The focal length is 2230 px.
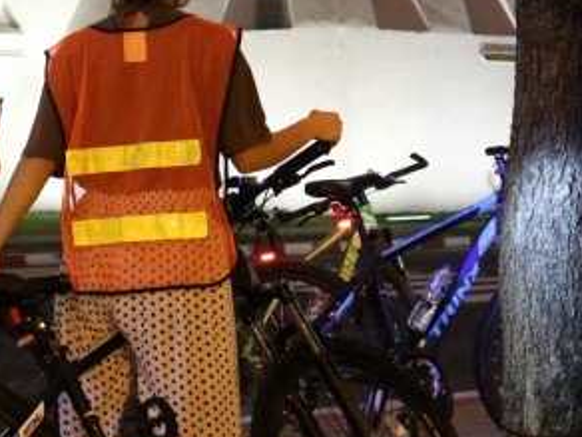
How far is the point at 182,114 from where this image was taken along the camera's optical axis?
460 centimetres

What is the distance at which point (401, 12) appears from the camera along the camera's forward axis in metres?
34.6

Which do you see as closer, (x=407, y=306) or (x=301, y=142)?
(x=301, y=142)

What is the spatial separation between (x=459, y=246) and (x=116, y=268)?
2023 cm

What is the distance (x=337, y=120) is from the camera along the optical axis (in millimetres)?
4801

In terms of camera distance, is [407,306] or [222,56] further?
[407,306]

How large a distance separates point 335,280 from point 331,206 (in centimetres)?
32

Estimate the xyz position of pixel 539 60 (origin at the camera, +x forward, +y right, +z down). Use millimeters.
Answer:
(5543, 612, -389)

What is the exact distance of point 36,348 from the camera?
458 cm

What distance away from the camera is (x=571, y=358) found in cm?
555

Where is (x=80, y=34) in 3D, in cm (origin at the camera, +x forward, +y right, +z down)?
(463, -44, -38)

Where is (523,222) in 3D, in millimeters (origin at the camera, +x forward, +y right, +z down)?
(5613, 579, 10)

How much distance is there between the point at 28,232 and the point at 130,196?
21.2m

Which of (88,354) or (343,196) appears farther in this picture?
(343,196)

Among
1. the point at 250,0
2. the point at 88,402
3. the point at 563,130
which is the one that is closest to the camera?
the point at 88,402

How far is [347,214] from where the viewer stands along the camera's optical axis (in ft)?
25.6

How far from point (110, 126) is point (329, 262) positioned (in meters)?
3.77

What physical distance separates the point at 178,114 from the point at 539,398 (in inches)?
57.0

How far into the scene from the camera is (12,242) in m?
22.4

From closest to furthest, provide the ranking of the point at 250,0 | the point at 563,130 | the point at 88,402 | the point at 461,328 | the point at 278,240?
the point at 88,402
the point at 563,130
the point at 278,240
the point at 461,328
the point at 250,0

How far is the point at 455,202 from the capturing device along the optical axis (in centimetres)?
3628

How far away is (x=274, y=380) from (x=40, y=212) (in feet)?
90.1

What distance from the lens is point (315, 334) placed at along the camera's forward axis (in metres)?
4.92
